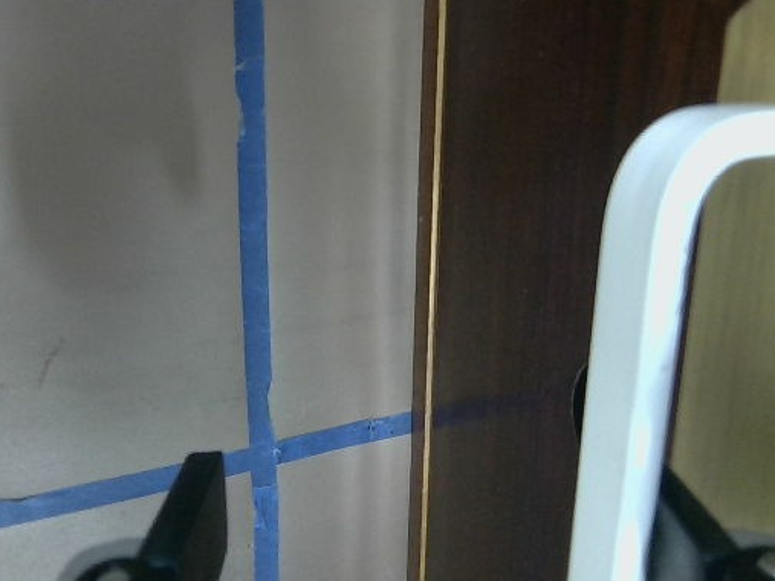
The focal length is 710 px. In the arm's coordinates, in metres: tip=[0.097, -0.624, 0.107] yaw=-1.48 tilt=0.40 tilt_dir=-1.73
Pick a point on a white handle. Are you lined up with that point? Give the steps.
White handle: pixel (667, 175)
Going straight down, the gripper lands at: (281, 316)
Error right in the image ≈ 0.024 m
Error up in the image ≈ 0.072 m
Image right, in the arm's axes = (cos(yaw), sin(yaw)) = (cos(-1.48), sin(-1.48)) = (0.091, -0.996)
Image up, in the arm's axes = (-sin(yaw), cos(yaw)) = (0.996, 0.091)
Move = error right * image right + error up * image up = 0.024 * (0.091, -0.996) + 0.072 * (0.996, 0.091) = (0.074, -0.017) m
Target = tip + move = (0.097, -0.624) + (0.074, -0.017) = (0.171, -0.641) m
Distance to move = sqrt(0.074^2 + (-0.017)^2) = 0.076 m
Lined up (within 0.02 m)? 0.076 >= 0.02, so no
